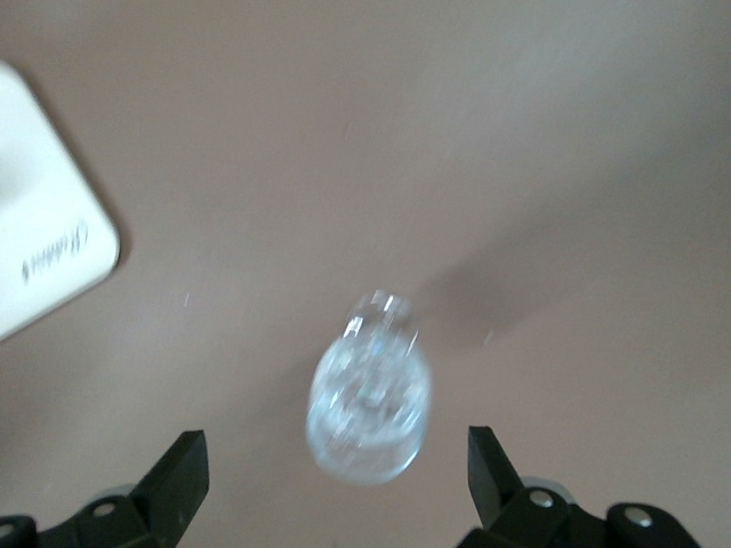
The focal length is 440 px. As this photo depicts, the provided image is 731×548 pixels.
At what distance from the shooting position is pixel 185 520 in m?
0.130

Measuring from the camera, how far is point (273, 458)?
0.463 metres

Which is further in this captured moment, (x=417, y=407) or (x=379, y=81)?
(x=379, y=81)

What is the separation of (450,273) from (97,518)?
1.156 feet

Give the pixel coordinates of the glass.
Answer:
[369, 400]

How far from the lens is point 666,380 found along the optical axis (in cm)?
41.8

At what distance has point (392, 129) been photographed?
401mm

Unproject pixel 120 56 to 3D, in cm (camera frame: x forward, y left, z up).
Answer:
(40.9, 23.1, 20.5)

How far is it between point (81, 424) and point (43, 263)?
0.582 feet

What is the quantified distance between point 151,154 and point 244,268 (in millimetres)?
141

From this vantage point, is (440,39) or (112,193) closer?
(440,39)

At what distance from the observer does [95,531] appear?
0.096m

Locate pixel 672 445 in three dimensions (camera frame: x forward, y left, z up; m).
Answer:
(0.428, -0.298, -0.166)

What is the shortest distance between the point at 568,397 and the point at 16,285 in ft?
1.844

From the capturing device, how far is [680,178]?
38.9 cm

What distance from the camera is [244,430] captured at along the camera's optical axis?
1.510 ft

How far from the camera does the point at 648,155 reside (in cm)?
38.8

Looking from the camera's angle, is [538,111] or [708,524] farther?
[708,524]
